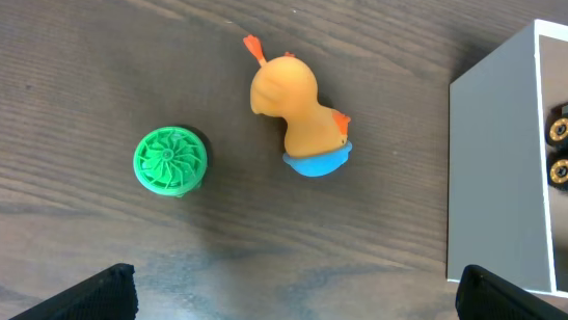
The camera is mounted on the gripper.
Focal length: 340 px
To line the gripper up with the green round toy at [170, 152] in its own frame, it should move 3 inches left and 1 inch down.
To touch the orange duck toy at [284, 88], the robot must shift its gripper 0 inches left, 0 inches up and 7 inches forward.
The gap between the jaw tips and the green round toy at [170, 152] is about 7 inches.
